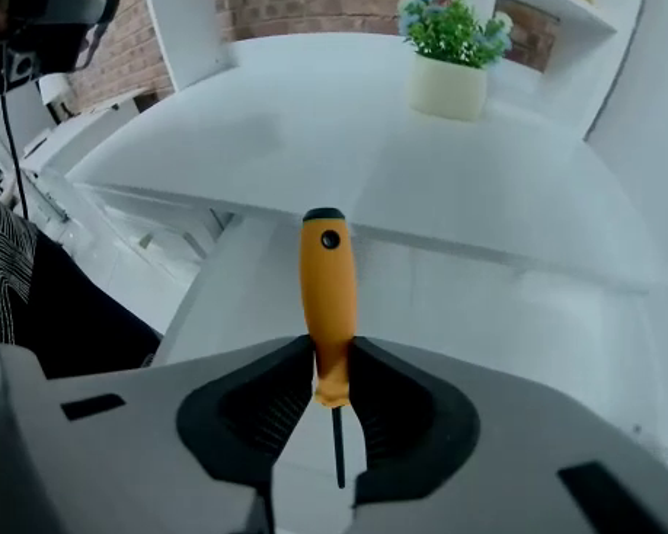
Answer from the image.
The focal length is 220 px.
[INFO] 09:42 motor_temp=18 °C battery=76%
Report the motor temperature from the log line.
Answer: 18 °C
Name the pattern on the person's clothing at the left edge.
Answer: black and white stripes
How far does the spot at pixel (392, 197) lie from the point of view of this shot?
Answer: The spot at pixel (392, 197) is at a depth of 0.177 m.
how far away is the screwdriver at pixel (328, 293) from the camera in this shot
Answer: The camera sees the screwdriver at pixel (328, 293) at a depth of 0.109 m.
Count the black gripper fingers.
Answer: two
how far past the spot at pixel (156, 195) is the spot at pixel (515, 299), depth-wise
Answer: Depth-wise, the spot at pixel (515, 299) exceeds the spot at pixel (156, 195) by 0.044 m.
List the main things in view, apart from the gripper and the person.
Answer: screwdriver, potted plant, white table, brick wall
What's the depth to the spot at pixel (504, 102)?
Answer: The range from the camera to the spot at pixel (504, 102) is 0.312 m.
